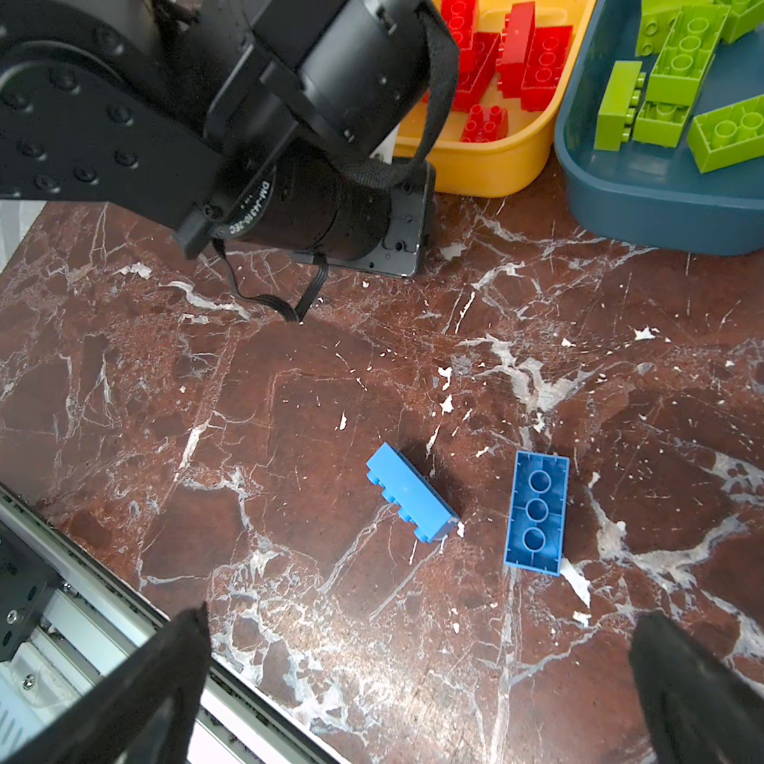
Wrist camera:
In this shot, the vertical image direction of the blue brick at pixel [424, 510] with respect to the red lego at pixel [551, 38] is down.
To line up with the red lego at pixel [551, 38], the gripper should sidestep right.
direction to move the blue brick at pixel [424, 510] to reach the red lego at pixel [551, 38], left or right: right
